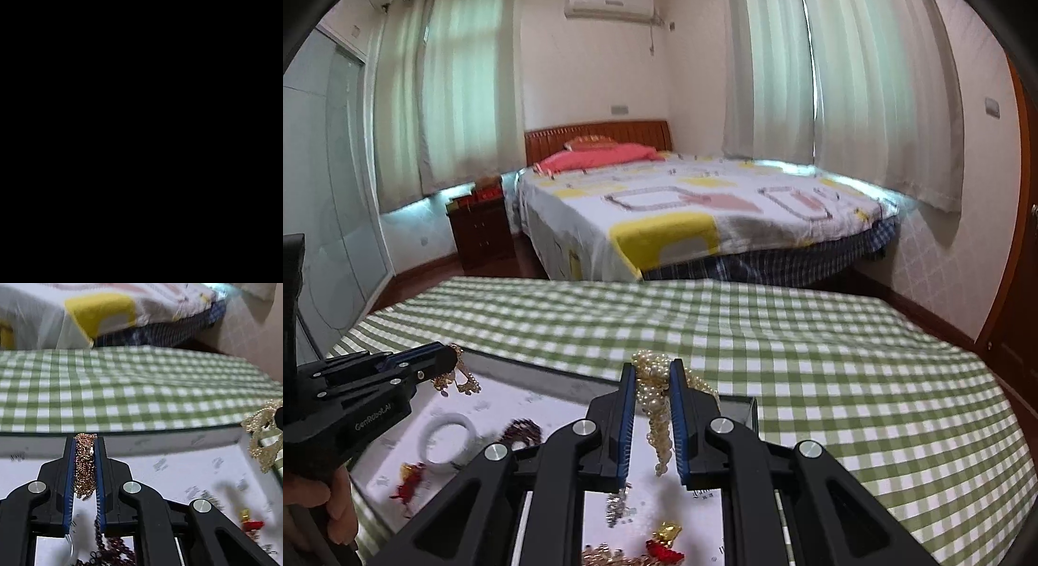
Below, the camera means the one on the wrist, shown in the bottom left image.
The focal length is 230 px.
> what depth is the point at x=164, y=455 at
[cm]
~25.4 cm.
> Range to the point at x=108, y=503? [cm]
~7.8 cm.
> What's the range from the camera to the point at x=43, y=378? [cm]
~29.9 cm.
